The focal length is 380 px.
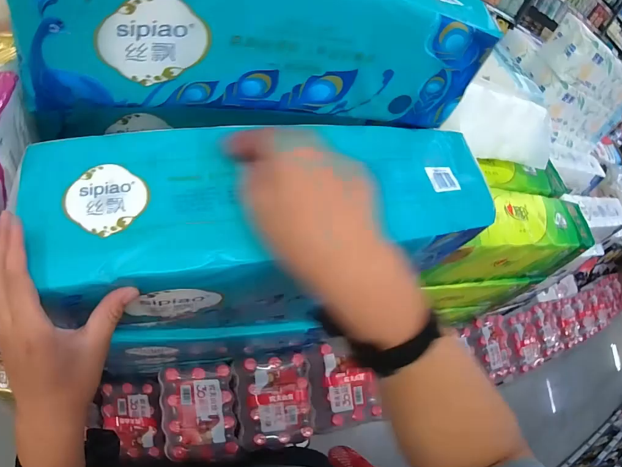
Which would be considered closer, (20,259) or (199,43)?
(20,259)

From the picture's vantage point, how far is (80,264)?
0.818 feet

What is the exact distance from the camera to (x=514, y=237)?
64.3 cm

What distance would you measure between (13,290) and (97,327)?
0.250 feet

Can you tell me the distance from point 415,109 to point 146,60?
319 mm

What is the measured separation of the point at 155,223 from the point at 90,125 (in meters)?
0.202

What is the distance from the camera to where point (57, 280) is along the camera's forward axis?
0.771 feet

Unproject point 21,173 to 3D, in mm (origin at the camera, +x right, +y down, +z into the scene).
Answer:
(-255, -54, 258)

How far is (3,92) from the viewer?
0.801 feet

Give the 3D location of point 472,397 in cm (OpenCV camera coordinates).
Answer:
(13.0, 12.7, 25.7)

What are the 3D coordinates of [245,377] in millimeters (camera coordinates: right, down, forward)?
(-155, 353, 864)

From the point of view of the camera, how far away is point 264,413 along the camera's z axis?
0.803m

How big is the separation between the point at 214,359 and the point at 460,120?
740 millimetres

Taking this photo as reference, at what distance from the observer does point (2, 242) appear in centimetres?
21.6

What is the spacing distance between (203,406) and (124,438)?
0.321m

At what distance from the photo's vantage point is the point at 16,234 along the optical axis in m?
0.220

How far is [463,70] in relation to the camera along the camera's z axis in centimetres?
39.5

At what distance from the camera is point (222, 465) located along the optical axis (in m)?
0.726

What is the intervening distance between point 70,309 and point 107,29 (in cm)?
24.8
